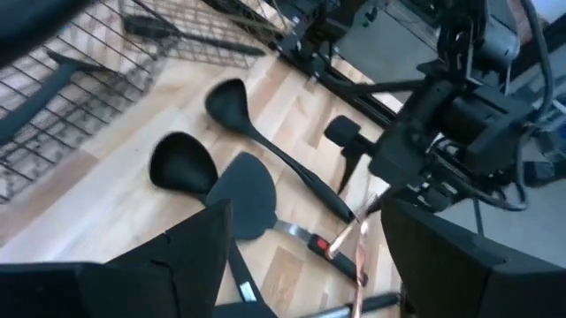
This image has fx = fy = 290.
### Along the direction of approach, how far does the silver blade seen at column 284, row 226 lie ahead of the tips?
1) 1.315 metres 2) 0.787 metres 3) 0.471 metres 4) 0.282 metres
4) 0.282 metres

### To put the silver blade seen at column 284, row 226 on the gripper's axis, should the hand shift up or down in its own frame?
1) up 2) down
2) down

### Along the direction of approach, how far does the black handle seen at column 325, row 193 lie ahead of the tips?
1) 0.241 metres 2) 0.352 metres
2) 0.352 metres

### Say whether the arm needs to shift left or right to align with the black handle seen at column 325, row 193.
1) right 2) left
1) right

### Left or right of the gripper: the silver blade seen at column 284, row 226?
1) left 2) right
1) left

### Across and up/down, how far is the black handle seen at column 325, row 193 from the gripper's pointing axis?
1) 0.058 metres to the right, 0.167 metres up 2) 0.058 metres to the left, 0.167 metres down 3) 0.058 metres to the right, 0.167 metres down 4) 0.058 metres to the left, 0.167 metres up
3) 0.058 metres to the right, 0.167 metres down

